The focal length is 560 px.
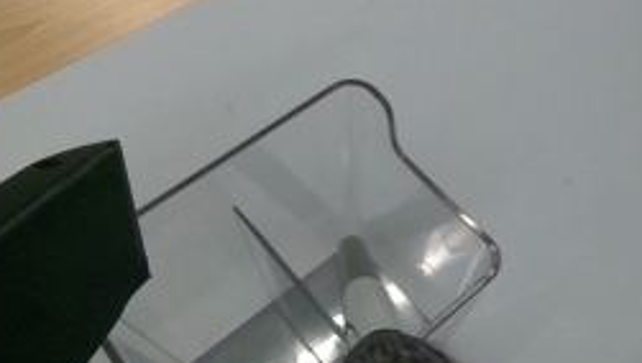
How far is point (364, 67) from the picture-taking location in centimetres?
27.8

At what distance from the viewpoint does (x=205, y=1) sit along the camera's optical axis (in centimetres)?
30.7

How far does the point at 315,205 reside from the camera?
180 mm

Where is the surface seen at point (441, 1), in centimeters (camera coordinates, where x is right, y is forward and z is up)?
(6.5, 29.8, 9.7)

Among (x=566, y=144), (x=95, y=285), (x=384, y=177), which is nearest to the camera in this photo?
(x=95, y=285)

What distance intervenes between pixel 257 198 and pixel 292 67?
14.0cm

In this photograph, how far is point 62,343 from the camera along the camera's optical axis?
74mm

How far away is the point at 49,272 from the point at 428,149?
200 mm

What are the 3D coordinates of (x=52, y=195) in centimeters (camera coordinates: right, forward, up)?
(-3.3, 7.3, -0.2)

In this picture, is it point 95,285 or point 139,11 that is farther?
point 139,11

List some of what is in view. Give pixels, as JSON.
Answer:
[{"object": "clear plastic organiser", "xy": [290, 331]}]

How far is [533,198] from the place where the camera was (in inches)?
9.31

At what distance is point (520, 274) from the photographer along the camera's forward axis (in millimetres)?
220

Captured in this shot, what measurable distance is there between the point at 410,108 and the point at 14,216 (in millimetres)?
215

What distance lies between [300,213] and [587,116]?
161 mm

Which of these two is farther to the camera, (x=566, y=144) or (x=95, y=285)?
(x=566, y=144)

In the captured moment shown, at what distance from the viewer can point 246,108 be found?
271 mm

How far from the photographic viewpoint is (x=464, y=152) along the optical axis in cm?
25.1
